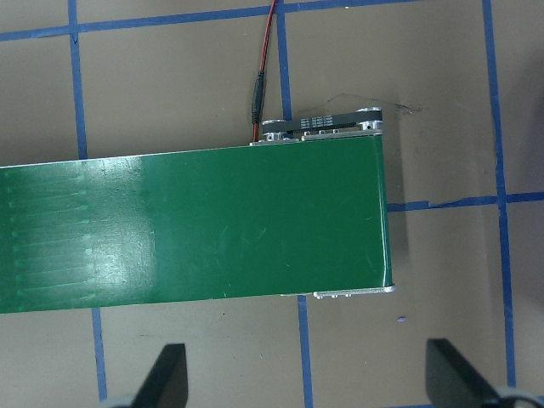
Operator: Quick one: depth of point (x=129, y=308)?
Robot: 46.5 centimeters
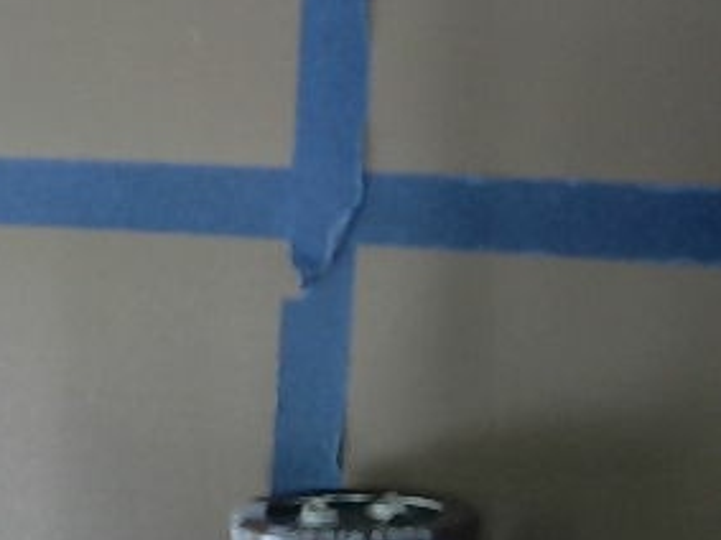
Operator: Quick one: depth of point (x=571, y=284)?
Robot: 15.5 centimeters
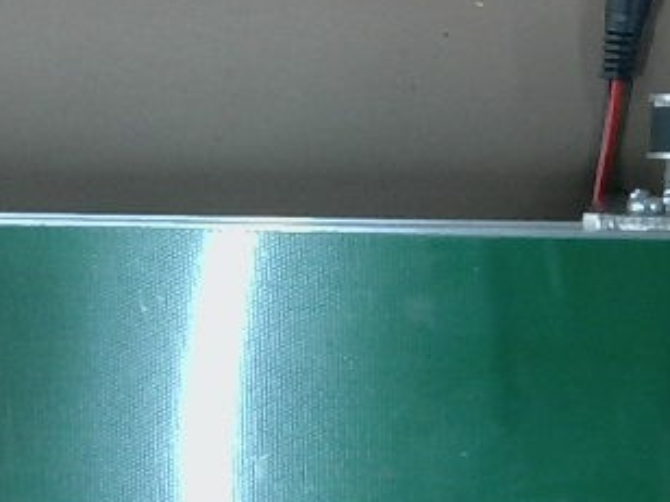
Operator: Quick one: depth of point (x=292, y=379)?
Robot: 22.0 centimeters
